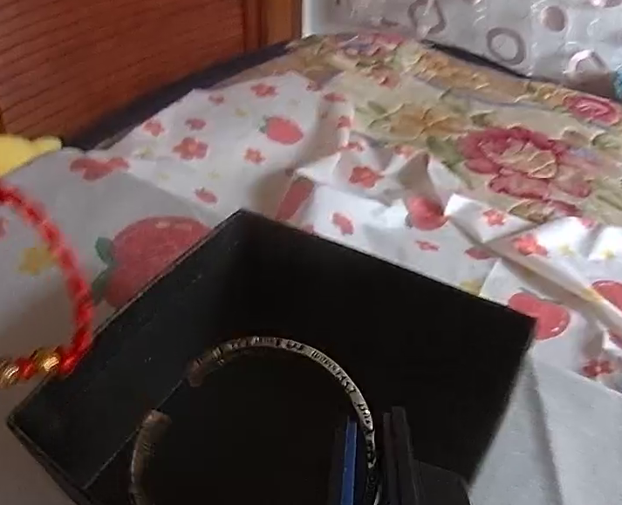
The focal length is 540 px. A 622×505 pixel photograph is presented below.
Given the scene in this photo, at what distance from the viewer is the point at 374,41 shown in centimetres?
129.7

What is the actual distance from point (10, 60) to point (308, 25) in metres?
1.694

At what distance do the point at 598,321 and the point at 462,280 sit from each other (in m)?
0.179

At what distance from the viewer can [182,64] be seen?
1119 millimetres

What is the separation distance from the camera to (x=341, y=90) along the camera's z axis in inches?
42.35

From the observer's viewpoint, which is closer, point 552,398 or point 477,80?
point 552,398

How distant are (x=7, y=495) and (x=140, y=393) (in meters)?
0.076

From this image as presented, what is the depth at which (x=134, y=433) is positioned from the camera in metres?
0.196

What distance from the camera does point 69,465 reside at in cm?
17.0

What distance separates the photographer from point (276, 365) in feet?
0.722

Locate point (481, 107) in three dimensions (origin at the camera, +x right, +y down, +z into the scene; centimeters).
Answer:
(36.6, -32.1, 110.3)

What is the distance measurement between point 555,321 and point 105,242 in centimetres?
50.7

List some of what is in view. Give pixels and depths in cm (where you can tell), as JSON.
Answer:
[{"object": "open black box", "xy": [285, 306], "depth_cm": 22.3}, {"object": "silver bangle", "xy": [233, 367]}]

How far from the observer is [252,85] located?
1.024m

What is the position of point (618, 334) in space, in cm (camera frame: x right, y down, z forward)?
(36.3, 9.4, 55.7)

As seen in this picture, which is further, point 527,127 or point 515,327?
point 527,127

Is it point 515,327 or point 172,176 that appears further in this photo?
point 172,176

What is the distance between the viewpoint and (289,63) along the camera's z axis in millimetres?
1143
